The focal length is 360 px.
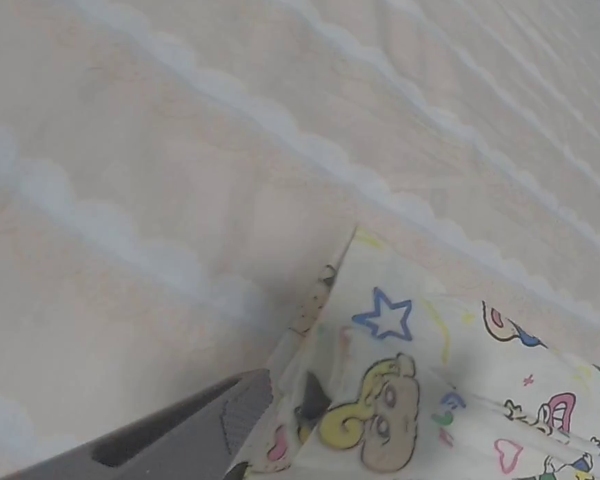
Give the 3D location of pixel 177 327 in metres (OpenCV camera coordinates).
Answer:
(-0.046, 0.032, 0.138)

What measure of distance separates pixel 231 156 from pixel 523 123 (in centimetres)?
23.6

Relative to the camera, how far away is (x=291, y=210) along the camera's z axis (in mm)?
163

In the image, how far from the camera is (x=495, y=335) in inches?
6.27

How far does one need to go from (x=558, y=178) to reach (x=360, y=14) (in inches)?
8.30

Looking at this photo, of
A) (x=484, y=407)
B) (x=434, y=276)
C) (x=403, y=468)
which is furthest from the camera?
(x=434, y=276)

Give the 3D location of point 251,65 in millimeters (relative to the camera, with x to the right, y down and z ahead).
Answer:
(-28, -85, 173)

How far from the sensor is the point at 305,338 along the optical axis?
147 mm

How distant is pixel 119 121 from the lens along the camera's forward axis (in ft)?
0.480

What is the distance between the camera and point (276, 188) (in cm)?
16.4

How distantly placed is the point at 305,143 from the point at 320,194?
0.085 ft

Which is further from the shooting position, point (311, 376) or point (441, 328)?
point (441, 328)

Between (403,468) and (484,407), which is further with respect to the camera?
(484,407)

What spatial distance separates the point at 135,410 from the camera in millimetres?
123

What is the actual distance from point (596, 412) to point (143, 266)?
283 mm

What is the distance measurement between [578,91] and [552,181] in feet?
0.656

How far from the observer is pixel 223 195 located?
0.509ft

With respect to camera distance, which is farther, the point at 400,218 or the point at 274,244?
the point at 400,218

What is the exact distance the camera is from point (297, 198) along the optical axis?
165 millimetres

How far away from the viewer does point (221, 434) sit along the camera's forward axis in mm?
87

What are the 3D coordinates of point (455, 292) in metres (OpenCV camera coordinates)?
(0.082, 0.030, 0.181)

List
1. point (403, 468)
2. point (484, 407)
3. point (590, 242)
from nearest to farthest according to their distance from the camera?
point (403, 468), point (484, 407), point (590, 242)

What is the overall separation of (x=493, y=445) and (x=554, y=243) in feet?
0.529
